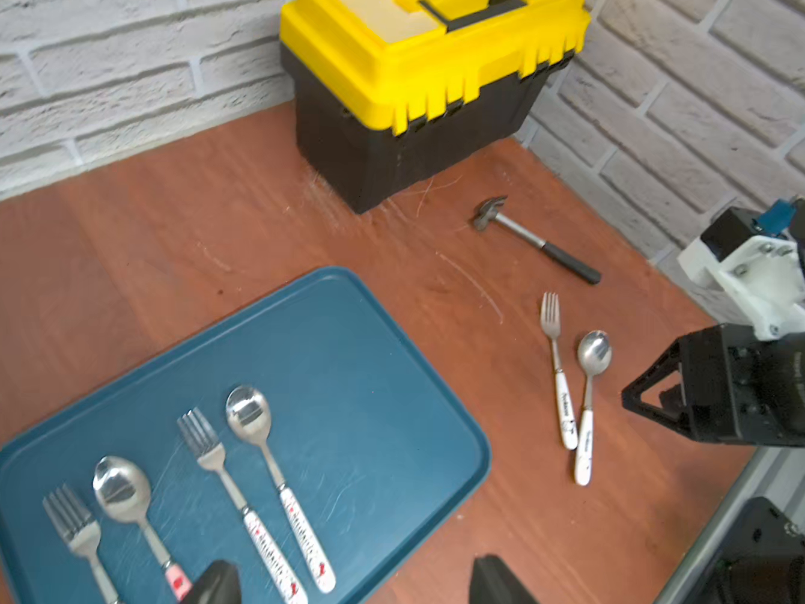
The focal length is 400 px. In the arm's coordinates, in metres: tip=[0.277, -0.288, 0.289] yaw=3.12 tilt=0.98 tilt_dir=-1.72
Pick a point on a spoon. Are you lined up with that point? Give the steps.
Spoon: pixel (249, 411)
Spot straight below the gripper: (302, 571)
Offset right in the image ≈ -0.057 m
Offset up in the image ≈ 0.119 m
Image right, in the arm's axes = (cos(yaw), sin(yaw)) = (cos(3.12), sin(3.12)) = (-1.000, 0.022)
Image up, in the arm's axes = (-sin(yaw), cos(yaw)) = (-0.022, -1.000)
Move = offset right × image right + offset up × image up = -0.057 × (-1.000, 0.022) + 0.119 × (-0.022, -1.000) = (0.054, -0.120) m
Target = tip + move = (0.277, -0.288) + (0.054, -0.120) = (0.331, -0.408) m
Length of the move = √(0.054² + (-0.120)²) = 0.132 m
Lined up (within 0.02 m)? 0.132 ≥ 0.02, so no
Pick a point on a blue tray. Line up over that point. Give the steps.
Blue tray: pixel (381, 449)
Spot straight below the gripper: (302, 571)
Offset right in the image ≈ 0.070 m
Offset up in the image ≈ 0.098 m
Image right, in the arm's axes = (cos(yaw), sin(yaw)) = (cos(3.12), sin(3.12)) = (-1.000, 0.022)
Image up, in the arm's axes = (-sin(yaw), cos(yaw)) = (-0.022, -1.000)
Move = offset right × image right + offset up × image up = 0.070 × (-1.000, 0.022) + 0.098 × (-0.022, -1.000) = (-0.072, -0.096) m
Target = tip + move = (0.277, -0.288) + (-0.072, -0.096) = (0.205, -0.384) m
Length of the move = √((-0.072)² + (-0.096)²) = 0.120 m
Lined up before moving (within 0.02 m)? 0.120 ≥ 0.02, so no
